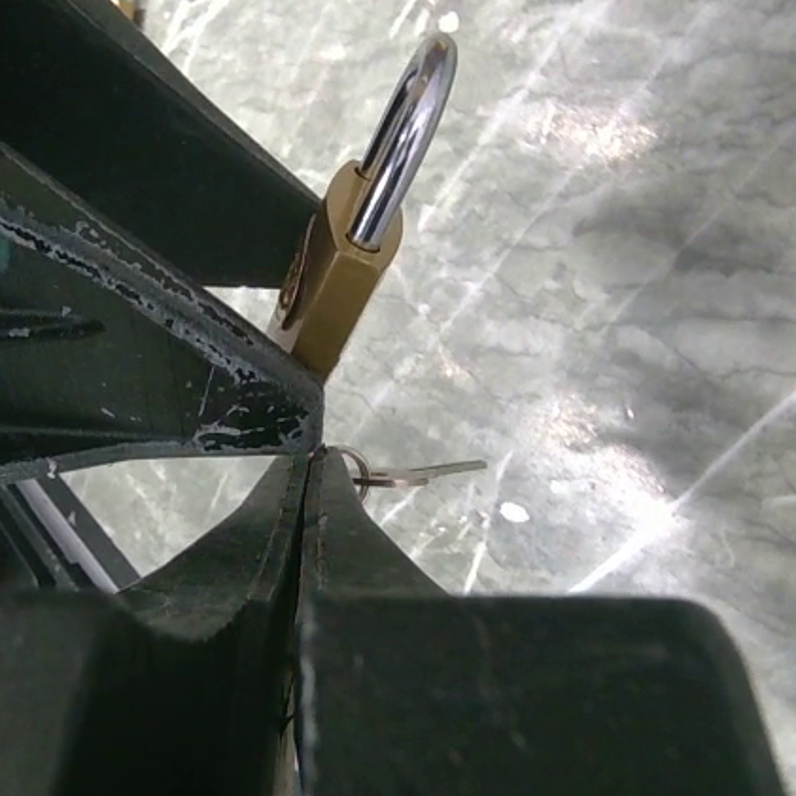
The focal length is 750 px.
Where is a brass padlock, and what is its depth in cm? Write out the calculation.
Location: (352, 239)
Edges: (294, 355), (451, 41)
Span in pixels = √((451 − 294)² + (355 − 41)²) = 351 px
True span ≈ 4.7 cm
Depth = focal length × true span / span in pixels = 750 × 4.7 / 351 = 10.0 cm
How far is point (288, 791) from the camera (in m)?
0.080
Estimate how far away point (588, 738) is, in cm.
3.0
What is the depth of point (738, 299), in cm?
16.2
